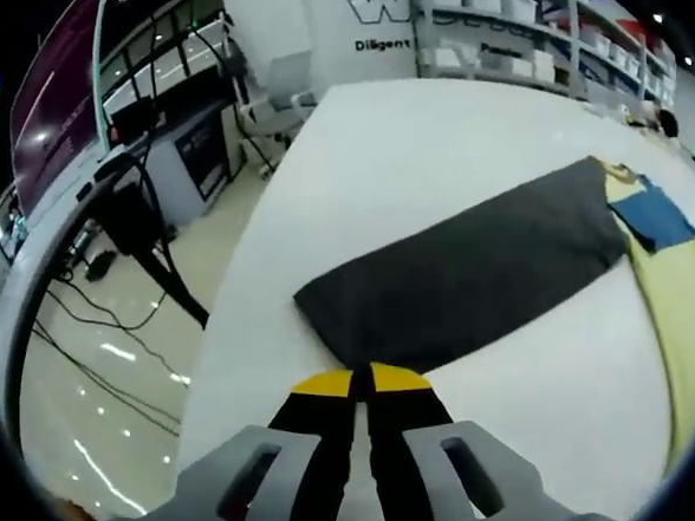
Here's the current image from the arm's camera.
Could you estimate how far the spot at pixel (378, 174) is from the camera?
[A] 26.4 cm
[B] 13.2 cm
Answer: A
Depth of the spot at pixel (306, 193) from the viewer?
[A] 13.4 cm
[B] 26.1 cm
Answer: B
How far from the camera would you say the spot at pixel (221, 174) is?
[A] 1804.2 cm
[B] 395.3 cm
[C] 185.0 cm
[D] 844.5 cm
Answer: C
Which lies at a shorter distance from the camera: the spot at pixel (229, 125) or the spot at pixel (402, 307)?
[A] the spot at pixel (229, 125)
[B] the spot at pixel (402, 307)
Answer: B
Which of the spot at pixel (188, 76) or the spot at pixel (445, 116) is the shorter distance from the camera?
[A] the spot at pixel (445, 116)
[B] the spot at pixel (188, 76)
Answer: A
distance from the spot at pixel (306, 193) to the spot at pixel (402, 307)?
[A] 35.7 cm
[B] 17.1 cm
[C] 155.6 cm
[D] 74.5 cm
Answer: B
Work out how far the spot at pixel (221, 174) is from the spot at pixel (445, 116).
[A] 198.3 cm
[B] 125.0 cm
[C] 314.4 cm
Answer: A
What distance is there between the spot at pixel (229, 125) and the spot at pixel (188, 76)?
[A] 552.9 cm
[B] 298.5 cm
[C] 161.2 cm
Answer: C
